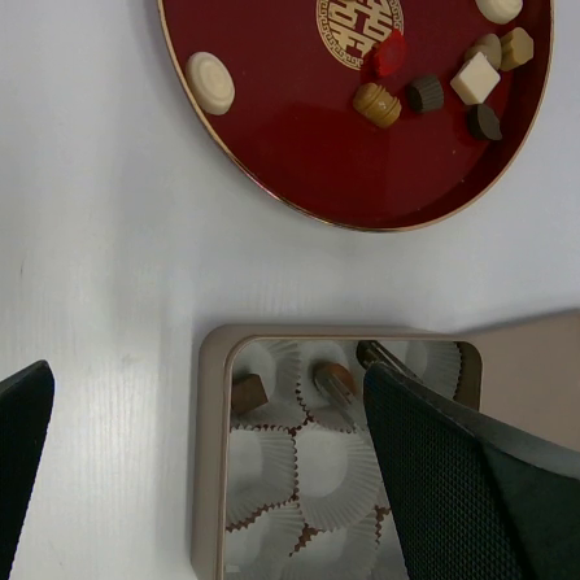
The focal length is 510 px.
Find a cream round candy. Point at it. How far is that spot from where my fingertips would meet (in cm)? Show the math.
Where the fingertips would meet: pixel (207, 376), depth ~ 14.9 cm
Cream round candy: pixel (210, 84), depth ~ 31.1 cm
Ahead = object depth - fingertip depth = 31.1 - 14.9 = 16.2 cm
Right of the fingertips ~ -0.2 cm
Down from the fingertips ~ -15.9 cm
Total distance = sqrt(ahead**2 + right**2 + down**2) = sqrt(16.2**2 + (-0.2)**2 + (-15.9)**2) = 22.7 cm
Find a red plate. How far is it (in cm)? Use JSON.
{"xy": [291, 130], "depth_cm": 34.1}
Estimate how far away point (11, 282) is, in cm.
29.8
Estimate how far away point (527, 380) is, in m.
0.421
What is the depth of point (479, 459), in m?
0.086
